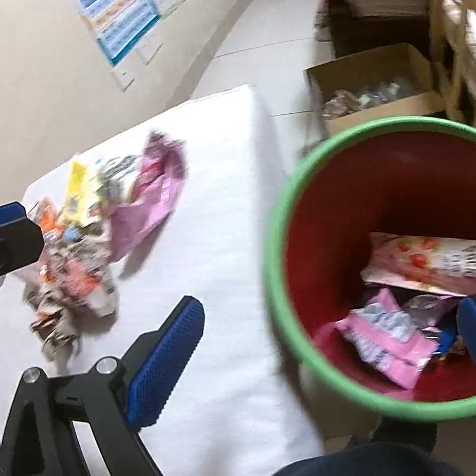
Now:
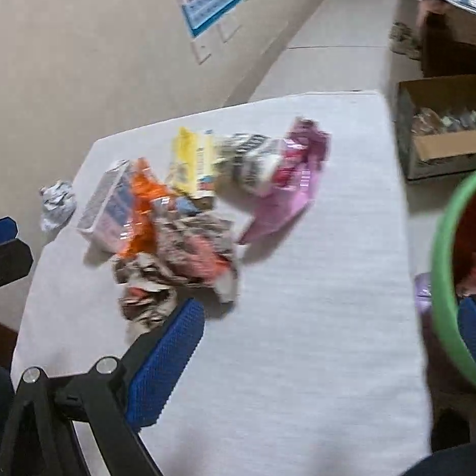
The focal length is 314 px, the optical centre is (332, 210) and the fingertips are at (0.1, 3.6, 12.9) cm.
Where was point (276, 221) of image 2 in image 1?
[131, 236]
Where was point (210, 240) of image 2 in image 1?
[83, 262]
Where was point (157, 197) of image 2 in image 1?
[49, 231]
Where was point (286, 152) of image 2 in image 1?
[142, 168]
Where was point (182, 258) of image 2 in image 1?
[62, 281]
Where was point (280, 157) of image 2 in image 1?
[138, 174]
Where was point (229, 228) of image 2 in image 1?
[103, 247]
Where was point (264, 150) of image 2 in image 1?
[131, 169]
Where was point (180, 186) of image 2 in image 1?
[70, 218]
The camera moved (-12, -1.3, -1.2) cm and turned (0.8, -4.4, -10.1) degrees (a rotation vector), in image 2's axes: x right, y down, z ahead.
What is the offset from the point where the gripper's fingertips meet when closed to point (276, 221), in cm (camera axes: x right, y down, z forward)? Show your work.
Same point in image 1: (131, 236)
Lens distortion: too large to triangulate
Estimated depth: about 27.2 cm
Right of the camera = (x - centre x) * depth / focal length = (276 - 332) * 27.2 / 314 = -4.9 cm
Down from the camera = (y - centre y) * depth / focal length = (221 - 210) * 27.2 / 314 = 1.0 cm
From the fingertips = (right, down, depth) - fingertips = (-4.9, 1.0, 27.2) - (0.1, 3.6, 12.9) = (-5.0, -2.6, 14.3) cm
Between the fingers? no
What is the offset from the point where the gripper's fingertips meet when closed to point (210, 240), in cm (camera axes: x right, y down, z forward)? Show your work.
Same point in image 1: (83, 262)
Lens distortion: too large to triangulate
Estimated depth: about 25.4 cm
Right of the camera: about -10.5 cm
Down from the camera: about 2.6 cm
From the fingertips = (right, down, depth) - fingertips = (-10.5, 2.6, 25.4) - (0.1, 3.6, 12.9) = (-10.6, -1.0, 12.5) cm
Between the fingers? no
